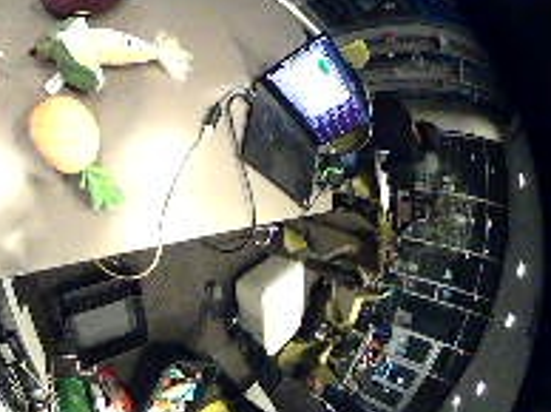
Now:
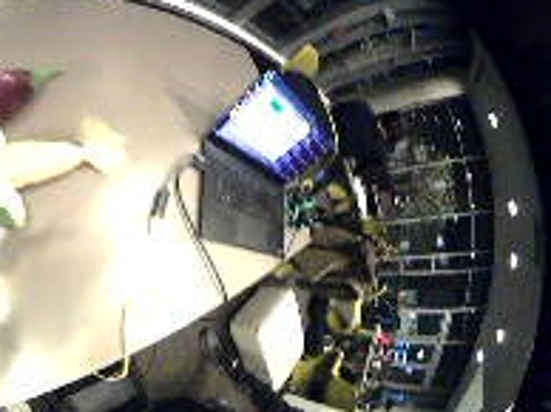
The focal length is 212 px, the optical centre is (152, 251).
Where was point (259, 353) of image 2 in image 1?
[259, 315]
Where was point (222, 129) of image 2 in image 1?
[273, 74]
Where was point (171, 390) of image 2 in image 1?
[170, 335]
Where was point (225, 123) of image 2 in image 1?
[276, 70]
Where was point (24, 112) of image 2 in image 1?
[106, 14]
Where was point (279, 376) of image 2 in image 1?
[272, 346]
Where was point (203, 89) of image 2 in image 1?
[259, 41]
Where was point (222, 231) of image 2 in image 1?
[261, 162]
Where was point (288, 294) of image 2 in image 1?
[297, 265]
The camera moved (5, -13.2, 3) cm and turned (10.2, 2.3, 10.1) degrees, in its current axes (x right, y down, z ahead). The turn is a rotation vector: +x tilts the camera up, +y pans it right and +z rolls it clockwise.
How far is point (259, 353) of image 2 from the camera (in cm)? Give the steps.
Same point in image 1: (259, 315)
Lens distortion: too large to triangulate
Depth by eye ≈ 113.6 cm
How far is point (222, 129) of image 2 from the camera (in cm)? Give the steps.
Same point in image 1: (273, 74)
Lens distortion: too large to triangulate
Depth by eye ≈ 44.3 cm
